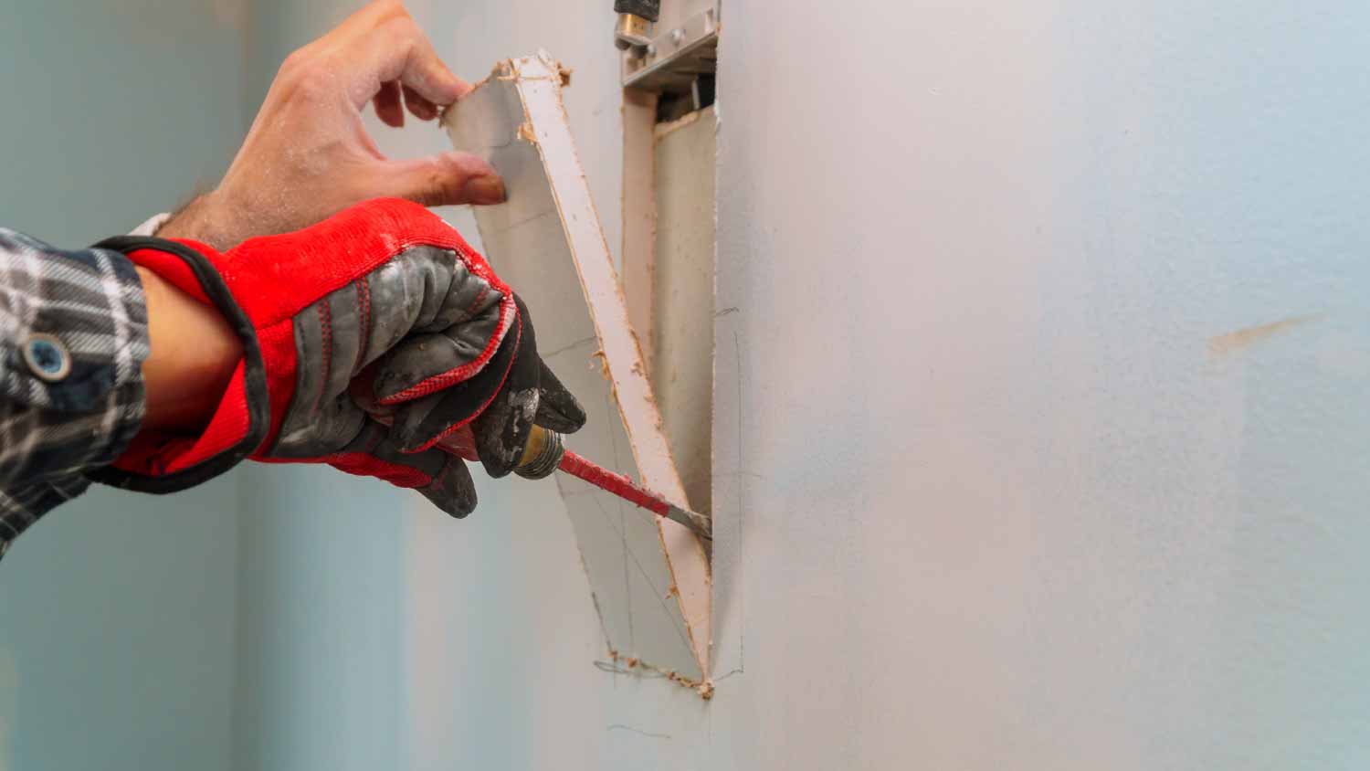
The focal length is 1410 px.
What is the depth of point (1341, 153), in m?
0.534
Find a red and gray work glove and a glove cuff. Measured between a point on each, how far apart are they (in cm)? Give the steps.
Red and gray work glove: at (367, 334), depth: about 56.4 cm
Glove cuff: at (237, 400), depth: about 51.4 cm
Gap in the image plane: about 4.4 cm
Depth gap = 56.4 - 51.4 = 5.0 cm
Total distance = sqrt(gap in the image plane^2 + depth gap^2) = sqrt(4.4^2 + 5.0^2) = 6.7 cm
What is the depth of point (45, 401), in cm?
46.7
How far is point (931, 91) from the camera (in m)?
0.687
